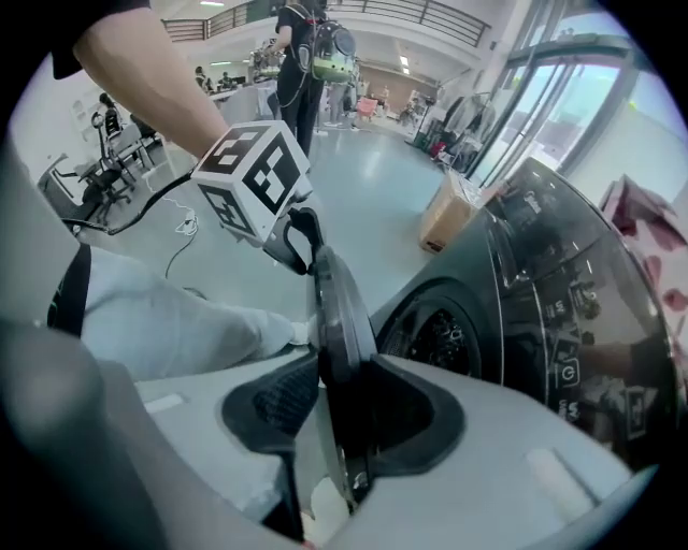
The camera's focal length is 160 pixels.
Question: i need the depth for the surface at [475, 155]
Answer in cm. Number only.
Answer: 177.3

Question: Find the depth of the surface at [456, 241]. Answer in cm. Number only.
Answer: 30.1

Question: What distance is the surface at [280, 256] from the camera at (cm)? Number only.
Answer: 20.7

Question: Which is closer: the surface at [344, 200], the surface at [212, 158]?
Answer: surface at [212, 158]

Question: Which one is less deep in the scene, the surface at [390, 255] or the surface at [354, 139]?
Answer: surface at [390, 255]

Question: How far is the surface at [354, 139] from the surface at [456, 241] (cm)? Number only.
Answer: 289.2

